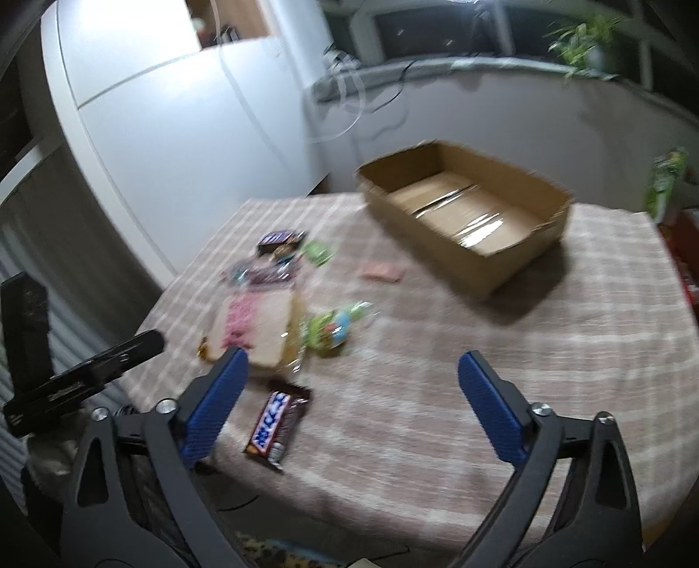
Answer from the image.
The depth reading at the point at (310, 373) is 231 mm.
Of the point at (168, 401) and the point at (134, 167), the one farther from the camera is the point at (134, 167).
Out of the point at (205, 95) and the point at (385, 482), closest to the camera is the point at (385, 482).
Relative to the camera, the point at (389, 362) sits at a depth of 219 mm.
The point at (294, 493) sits 153 mm from the camera.
